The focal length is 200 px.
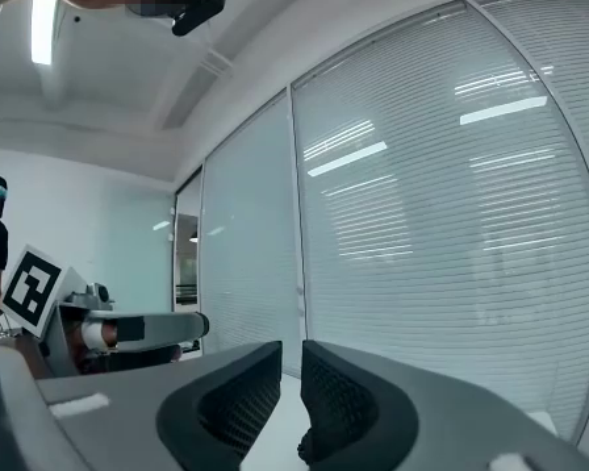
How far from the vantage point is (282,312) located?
37.45 inches

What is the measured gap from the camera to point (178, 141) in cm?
267.9

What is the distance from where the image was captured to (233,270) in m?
1.29

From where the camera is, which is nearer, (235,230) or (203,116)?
(235,230)

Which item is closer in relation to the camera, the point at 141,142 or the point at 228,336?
the point at 228,336

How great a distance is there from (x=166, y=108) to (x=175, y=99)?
0.22 metres

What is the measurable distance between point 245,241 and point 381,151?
90.9 cm

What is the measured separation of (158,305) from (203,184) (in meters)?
1.62

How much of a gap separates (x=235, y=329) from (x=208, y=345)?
1.705ft

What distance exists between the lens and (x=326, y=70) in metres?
1.01

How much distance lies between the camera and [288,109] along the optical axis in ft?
3.68

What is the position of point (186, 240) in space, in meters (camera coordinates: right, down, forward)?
(-1.535, 0.052, 2.618)

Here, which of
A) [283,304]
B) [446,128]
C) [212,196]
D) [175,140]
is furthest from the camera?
[175,140]

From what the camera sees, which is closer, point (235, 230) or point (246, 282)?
point (246, 282)

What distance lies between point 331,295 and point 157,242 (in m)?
2.42

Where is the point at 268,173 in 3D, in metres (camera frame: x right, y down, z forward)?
(-0.153, -0.375, 1.163)

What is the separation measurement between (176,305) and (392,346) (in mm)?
2696

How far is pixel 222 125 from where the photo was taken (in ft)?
5.60

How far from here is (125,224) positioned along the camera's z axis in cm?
201.5

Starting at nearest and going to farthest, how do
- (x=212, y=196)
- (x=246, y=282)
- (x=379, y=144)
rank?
1. (x=379, y=144)
2. (x=246, y=282)
3. (x=212, y=196)

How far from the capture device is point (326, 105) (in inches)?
38.02

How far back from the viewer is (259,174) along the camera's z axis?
4.024 ft

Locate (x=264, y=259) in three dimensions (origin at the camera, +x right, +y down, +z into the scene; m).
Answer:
(-0.164, 0.134, 1.086)
